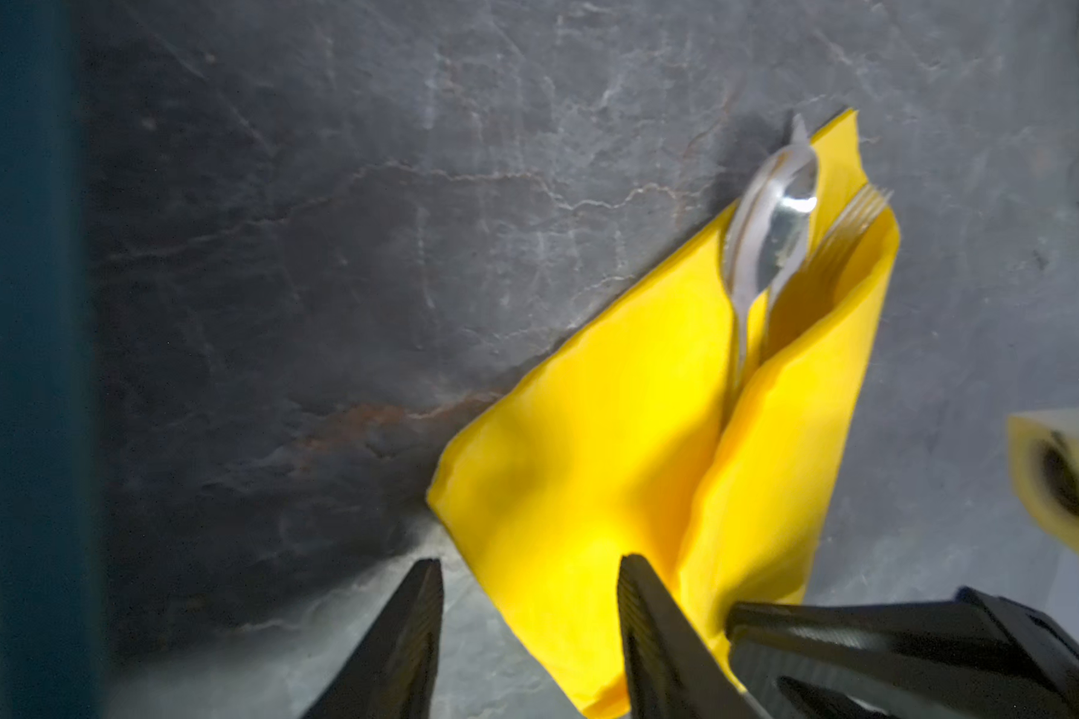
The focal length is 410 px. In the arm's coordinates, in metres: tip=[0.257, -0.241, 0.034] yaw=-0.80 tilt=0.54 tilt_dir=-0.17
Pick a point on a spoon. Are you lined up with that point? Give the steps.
Spoon: pixel (776, 226)
Where the gripper would land: (490, 545)
Gap right in the image ≈ 0.094 m
Gap up in the image ≈ 0.081 m
Image right, in the arm's axes = (cos(yaw), sin(yaw)) = (cos(-0.80), sin(-0.80)) = (0.697, -0.717)
Image up, in the arm's axes = (-sin(yaw), cos(yaw)) = (0.717, 0.697)
Move = gap right × image right + gap up × image up = 0.094 × (0.697, -0.717) + 0.081 × (0.717, 0.697) = (0.124, -0.011) m
New position = tip + move = (0.257, -0.241) + (0.124, -0.011) = (0.381, -0.252) m
Distance to move = √(0.124² + (-0.011)²) = 0.124 m
Lined up (within 0.02 m)? 0.124 ≥ 0.02, so no
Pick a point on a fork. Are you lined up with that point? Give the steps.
Fork: pixel (851, 219)
Where the gripper would land: (490, 545)
Gap right in the image ≈ 0.143 m
Gap up in the image ≈ 0.087 m
Image right, in the arm's axes = (cos(yaw), sin(yaw)) = (cos(-0.80), sin(-0.80)) = (0.697, -0.717)
Image up, in the arm's axes = (-sin(yaw), cos(yaw)) = (0.717, 0.697)
Move = gap right × image right + gap up × image up = 0.143 × (0.697, -0.717) + 0.087 × (0.717, 0.697) = (0.162, -0.042) m
New position = tip + move = (0.257, -0.241) + (0.162, -0.042) = (0.419, -0.283) m
Distance to move = √(0.162² + (-0.042)²) = 0.167 m
Lined up (within 0.02 m)? 0.167 ≥ 0.02, so no
